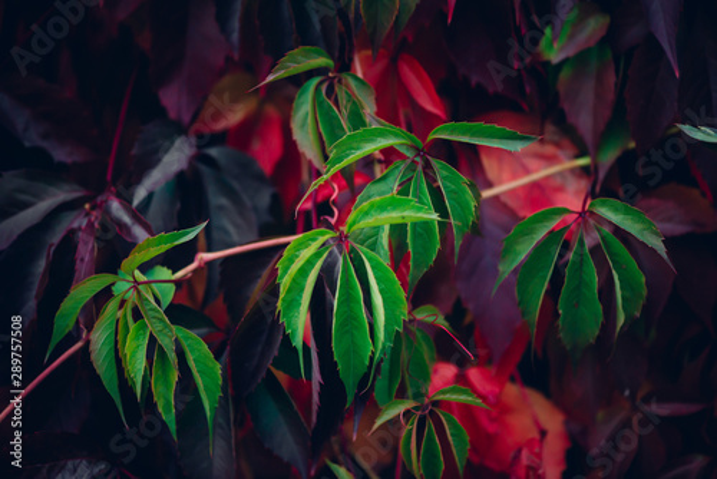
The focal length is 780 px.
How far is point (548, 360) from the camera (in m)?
0.579
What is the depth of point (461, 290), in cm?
50.5
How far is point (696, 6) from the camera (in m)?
0.487
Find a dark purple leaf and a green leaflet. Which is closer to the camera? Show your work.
Dark purple leaf: at (650, 95), depth ≈ 48.6 cm
Green leaflet: at (350, 330), depth ≈ 37.6 cm
Comparison: 37.6 < 48.6
Answer: green leaflet
